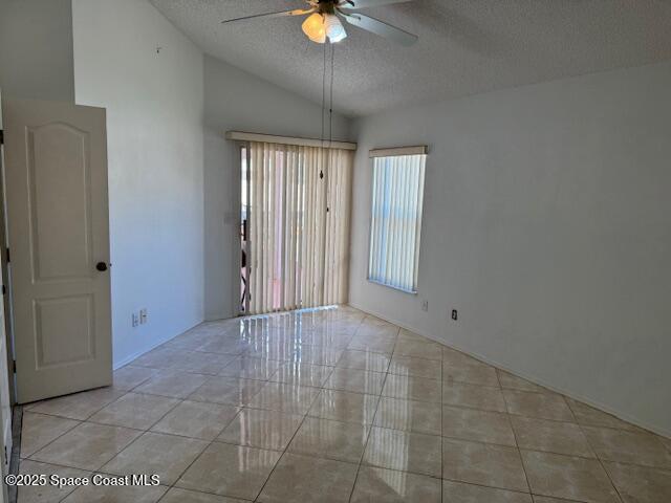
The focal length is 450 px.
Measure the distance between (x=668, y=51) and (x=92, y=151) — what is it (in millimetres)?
3723

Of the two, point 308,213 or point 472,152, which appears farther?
point 308,213

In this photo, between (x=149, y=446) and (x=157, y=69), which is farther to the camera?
(x=157, y=69)

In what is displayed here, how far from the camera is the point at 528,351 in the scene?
369cm

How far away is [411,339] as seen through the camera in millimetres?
4691

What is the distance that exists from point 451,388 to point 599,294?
1.28 metres

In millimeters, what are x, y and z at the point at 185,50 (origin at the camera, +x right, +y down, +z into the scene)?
(-1494, -1994, 4438)

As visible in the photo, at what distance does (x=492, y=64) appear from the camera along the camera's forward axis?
338 centimetres

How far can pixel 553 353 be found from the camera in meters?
3.51

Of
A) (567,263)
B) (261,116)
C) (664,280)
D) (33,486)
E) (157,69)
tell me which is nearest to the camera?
(33,486)

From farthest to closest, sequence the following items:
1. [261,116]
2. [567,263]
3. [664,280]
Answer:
[261,116], [567,263], [664,280]

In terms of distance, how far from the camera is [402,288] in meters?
5.04

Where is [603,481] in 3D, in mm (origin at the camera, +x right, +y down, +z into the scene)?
(1447, 1243, 2414)

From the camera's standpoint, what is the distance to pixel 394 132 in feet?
16.4

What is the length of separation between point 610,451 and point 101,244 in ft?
11.8

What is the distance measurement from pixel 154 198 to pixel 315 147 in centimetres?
208

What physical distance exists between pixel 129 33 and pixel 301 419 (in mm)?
3301

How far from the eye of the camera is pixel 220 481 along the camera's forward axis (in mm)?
2312

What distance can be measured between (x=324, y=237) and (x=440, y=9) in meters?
3.25

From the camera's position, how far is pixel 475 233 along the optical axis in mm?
4098

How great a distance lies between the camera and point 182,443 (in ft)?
8.68

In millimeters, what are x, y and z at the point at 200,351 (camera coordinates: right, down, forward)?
(-1250, 929, 4145)

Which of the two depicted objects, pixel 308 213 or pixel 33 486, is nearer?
pixel 33 486
